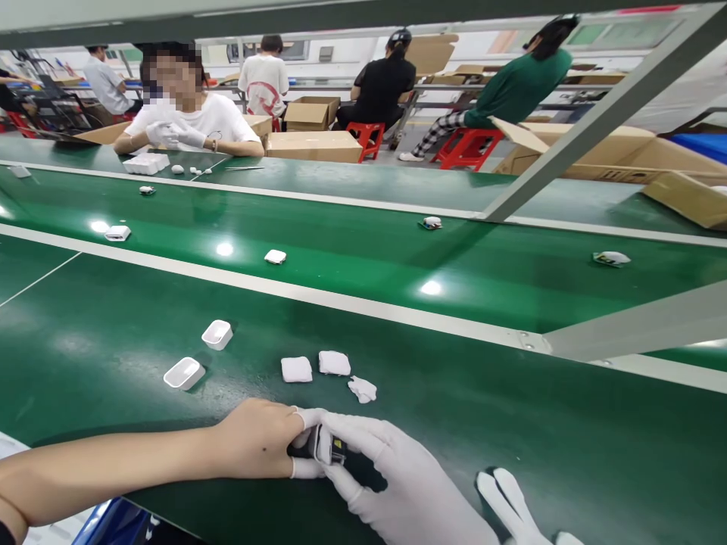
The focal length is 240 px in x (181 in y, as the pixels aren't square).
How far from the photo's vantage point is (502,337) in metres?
0.493

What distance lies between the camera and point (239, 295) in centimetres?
38.5

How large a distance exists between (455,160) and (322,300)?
9.570ft

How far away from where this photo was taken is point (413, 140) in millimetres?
4301

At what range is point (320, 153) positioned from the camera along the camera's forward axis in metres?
1.290

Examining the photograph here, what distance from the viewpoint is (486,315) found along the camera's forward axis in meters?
0.530

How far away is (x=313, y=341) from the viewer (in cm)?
36.6

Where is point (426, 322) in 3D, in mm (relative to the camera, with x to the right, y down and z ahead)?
(90, 108, 469)

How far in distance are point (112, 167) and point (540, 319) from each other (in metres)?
1.362

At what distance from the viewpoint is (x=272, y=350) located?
12.98 inches

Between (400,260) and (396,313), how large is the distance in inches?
6.74

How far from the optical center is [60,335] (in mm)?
223

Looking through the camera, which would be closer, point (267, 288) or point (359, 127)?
point (267, 288)

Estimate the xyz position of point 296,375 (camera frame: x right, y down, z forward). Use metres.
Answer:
(-0.081, 0.178, 0.307)

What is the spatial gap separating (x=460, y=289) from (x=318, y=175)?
24.56 inches

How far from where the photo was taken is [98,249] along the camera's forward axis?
1.130ft

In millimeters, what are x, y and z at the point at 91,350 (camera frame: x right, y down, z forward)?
(-382, 159, 229)

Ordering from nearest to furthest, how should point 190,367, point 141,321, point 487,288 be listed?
point 190,367 < point 141,321 < point 487,288

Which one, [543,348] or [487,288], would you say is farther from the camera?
[487,288]

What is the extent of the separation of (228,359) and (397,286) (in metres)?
0.348

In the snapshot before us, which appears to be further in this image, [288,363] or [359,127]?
[359,127]

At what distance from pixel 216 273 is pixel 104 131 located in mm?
1718

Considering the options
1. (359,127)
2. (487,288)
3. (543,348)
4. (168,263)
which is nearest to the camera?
(168,263)
